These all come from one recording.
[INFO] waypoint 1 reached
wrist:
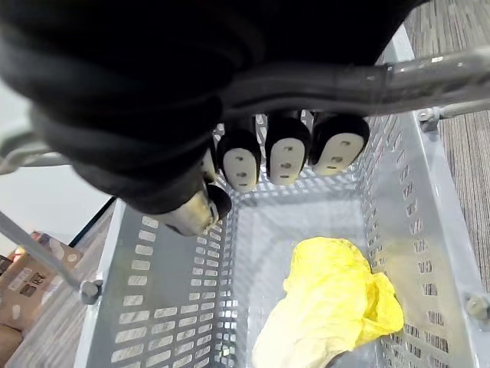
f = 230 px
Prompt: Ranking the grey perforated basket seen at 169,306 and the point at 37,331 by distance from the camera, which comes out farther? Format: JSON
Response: {"estimate": "point at 37,331"}

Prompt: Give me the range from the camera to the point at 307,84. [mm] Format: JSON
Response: {"estimate_mm": 64}

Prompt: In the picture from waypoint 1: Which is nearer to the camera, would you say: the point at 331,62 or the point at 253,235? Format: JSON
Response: {"estimate": "point at 331,62"}

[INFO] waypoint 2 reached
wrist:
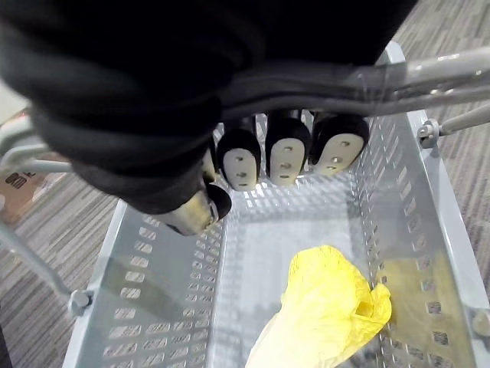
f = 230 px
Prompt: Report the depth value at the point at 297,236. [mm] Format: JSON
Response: {"estimate_mm": 324}

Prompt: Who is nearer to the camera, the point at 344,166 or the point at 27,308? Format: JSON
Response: {"estimate": "point at 344,166"}

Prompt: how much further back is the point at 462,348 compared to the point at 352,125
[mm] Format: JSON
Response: {"estimate_mm": 21}

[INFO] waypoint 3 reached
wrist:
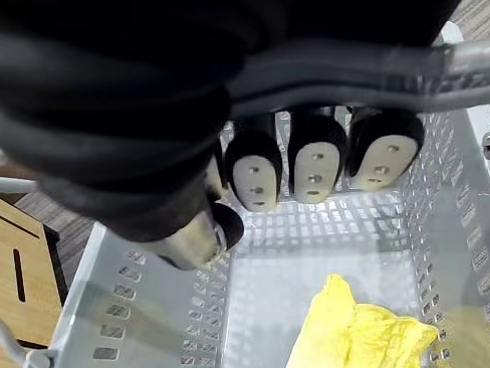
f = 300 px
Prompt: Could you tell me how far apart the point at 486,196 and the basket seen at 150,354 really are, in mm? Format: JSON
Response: {"estimate_mm": 229}

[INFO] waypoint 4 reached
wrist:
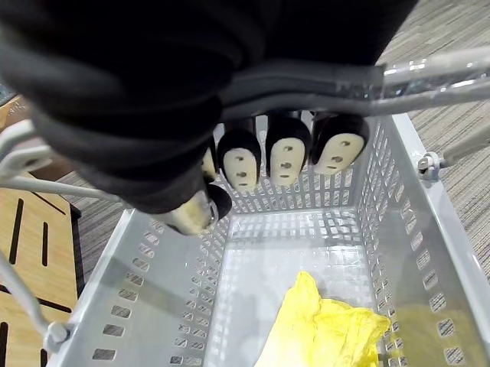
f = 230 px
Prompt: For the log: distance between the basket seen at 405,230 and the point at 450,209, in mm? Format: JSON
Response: {"estimate_mm": 40}

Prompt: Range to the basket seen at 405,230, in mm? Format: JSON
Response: {"estimate_mm": 165}

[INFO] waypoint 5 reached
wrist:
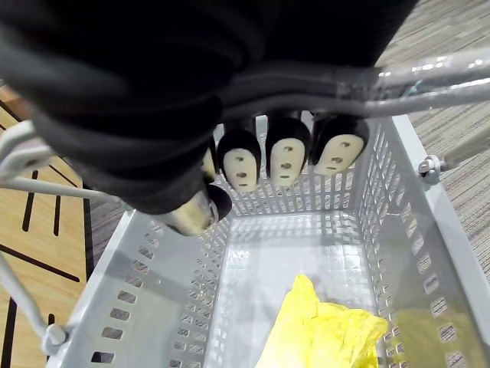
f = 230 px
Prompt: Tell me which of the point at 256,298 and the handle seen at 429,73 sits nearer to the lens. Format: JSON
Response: {"estimate": "handle seen at 429,73"}

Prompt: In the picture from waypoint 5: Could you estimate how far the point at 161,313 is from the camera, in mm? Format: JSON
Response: {"estimate_mm": 240}

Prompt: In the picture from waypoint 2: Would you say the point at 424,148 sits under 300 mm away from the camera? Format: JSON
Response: {"estimate": true}

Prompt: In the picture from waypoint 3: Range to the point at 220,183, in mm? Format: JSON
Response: {"estimate_mm": 91}

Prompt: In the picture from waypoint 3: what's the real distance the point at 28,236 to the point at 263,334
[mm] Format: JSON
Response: {"estimate_mm": 964}

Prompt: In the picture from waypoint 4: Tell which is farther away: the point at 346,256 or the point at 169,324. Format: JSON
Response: {"estimate": "point at 346,256"}

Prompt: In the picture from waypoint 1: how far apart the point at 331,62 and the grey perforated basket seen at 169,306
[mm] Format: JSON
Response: {"estimate_mm": 252}

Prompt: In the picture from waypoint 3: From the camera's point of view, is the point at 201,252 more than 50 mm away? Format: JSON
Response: {"estimate": true}

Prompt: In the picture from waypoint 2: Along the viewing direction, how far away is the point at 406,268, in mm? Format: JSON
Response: {"estimate_mm": 155}

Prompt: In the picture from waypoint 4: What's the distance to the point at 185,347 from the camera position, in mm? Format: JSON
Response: {"estimate_mm": 262}

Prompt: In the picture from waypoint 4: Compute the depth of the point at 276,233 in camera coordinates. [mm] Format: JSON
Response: {"estimate_mm": 359}

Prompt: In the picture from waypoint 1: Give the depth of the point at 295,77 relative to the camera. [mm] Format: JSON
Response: {"estimate_mm": 63}

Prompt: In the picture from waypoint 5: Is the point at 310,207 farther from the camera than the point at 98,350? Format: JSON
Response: {"estimate": true}

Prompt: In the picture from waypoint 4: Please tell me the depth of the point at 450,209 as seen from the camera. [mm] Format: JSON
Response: {"estimate_mm": 129}

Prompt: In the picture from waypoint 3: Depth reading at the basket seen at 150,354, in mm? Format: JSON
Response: {"estimate_mm": 212}

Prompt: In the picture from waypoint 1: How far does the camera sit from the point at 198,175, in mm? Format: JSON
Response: {"estimate_mm": 70}

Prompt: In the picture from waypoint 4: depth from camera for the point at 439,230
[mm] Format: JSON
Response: {"estimate_mm": 124}

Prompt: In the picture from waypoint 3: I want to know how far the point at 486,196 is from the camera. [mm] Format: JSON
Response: {"estimate_mm": 138}

